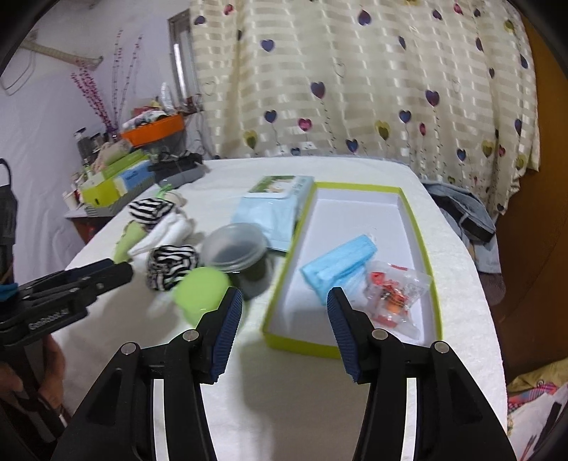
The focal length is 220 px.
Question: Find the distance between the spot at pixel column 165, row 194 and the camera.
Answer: The spot at pixel column 165, row 194 sits about 40.1 cm away.

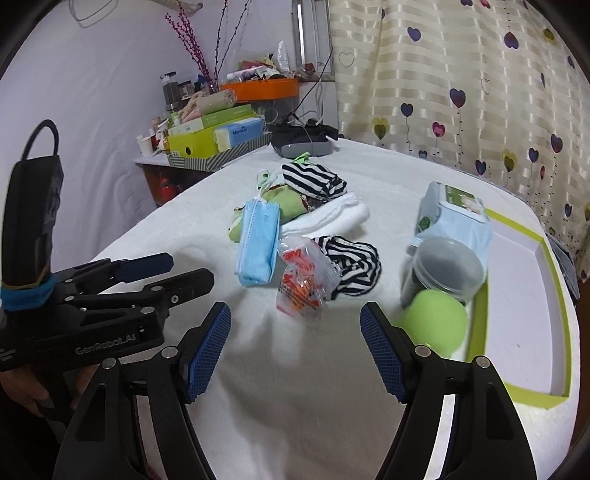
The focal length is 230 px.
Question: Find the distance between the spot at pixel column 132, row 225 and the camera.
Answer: The spot at pixel column 132, row 225 sits about 97.3 cm away.

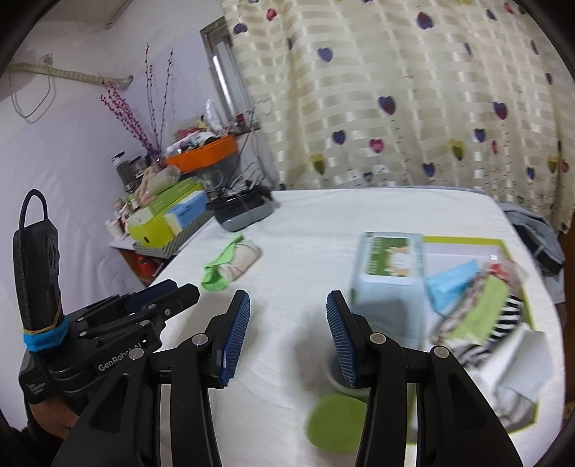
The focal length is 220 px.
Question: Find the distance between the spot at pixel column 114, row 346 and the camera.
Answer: The spot at pixel column 114, row 346 sits about 8.3 cm away.

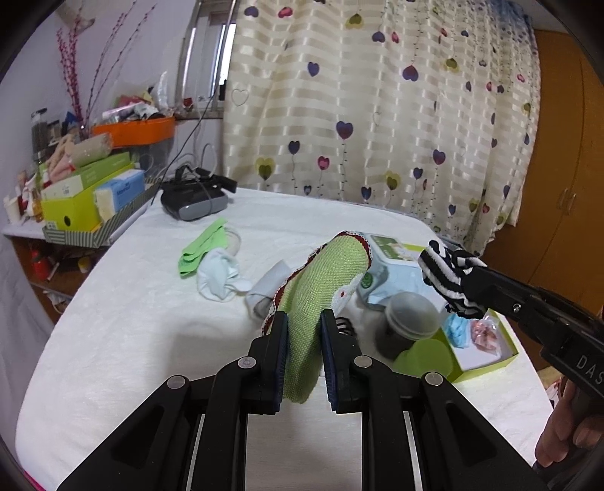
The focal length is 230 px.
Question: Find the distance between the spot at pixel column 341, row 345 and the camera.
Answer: The spot at pixel column 341, row 345 sits about 8.7 cm away.

